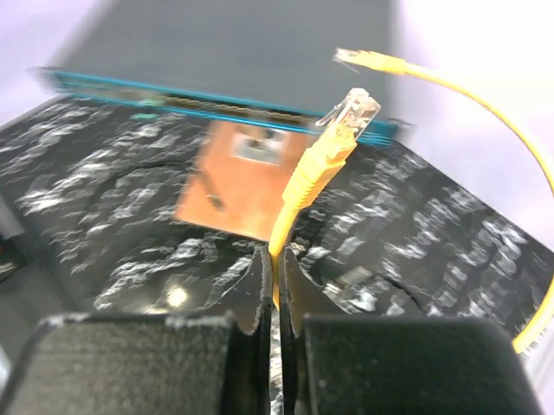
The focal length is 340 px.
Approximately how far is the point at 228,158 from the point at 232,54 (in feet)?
1.015

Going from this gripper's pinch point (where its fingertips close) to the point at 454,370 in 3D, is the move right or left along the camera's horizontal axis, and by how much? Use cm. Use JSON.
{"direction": "right", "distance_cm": 1.8}

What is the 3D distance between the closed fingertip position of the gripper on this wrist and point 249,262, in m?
0.514

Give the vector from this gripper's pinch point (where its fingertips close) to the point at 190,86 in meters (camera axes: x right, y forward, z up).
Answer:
(-0.112, 0.279, 0.178)

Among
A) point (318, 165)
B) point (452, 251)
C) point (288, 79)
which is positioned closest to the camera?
point (318, 165)

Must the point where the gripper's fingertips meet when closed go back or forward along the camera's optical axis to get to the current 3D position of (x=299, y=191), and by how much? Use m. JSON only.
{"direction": "back", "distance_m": 0.035}

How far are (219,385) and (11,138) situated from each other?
3.157ft

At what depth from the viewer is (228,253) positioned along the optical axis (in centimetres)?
65.9

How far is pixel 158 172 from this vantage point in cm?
74.1

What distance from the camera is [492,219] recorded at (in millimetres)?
719

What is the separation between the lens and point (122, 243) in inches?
25.98

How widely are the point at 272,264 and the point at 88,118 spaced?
0.845 metres

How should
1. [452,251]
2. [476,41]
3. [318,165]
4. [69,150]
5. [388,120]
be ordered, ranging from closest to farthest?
[318,165] → [388,120] → [476,41] → [452,251] → [69,150]

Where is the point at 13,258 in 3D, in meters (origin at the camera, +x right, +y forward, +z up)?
(-0.500, 0.627, -0.090)

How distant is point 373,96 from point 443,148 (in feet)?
1.269

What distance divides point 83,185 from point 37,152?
151mm

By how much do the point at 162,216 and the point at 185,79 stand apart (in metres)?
0.336

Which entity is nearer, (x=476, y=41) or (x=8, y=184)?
(x=476, y=41)

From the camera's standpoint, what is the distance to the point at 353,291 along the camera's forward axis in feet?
2.070

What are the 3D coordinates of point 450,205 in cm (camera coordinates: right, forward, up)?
(36.9, 73.1, 1.3)

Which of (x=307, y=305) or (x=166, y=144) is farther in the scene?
(x=166, y=144)

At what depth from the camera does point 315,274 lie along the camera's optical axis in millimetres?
647

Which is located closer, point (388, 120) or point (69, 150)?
point (388, 120)

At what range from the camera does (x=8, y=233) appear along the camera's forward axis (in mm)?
650

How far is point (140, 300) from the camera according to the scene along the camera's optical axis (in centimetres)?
61.1

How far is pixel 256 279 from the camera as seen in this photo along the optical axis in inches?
4.26

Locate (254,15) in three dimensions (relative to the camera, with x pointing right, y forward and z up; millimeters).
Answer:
(-39, 503, 292)
